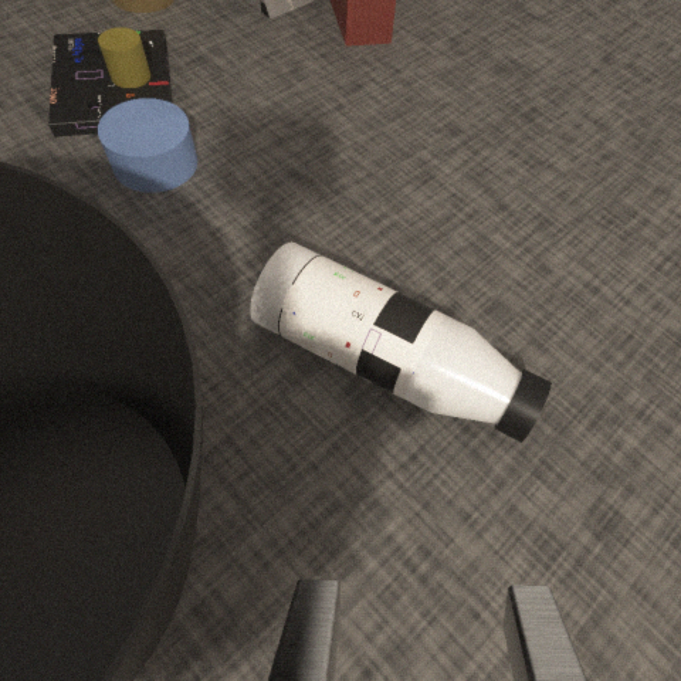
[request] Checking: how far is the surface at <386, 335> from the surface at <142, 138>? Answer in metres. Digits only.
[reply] 0.182
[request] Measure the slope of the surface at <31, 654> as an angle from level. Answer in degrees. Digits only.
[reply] 0
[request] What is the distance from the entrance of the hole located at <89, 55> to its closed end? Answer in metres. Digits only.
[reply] 0.003
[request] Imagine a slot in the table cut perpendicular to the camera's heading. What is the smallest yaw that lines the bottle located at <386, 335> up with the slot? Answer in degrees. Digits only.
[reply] 30
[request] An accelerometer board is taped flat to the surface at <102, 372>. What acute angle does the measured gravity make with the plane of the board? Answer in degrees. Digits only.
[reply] 13
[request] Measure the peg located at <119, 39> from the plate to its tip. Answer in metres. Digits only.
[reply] 0.024
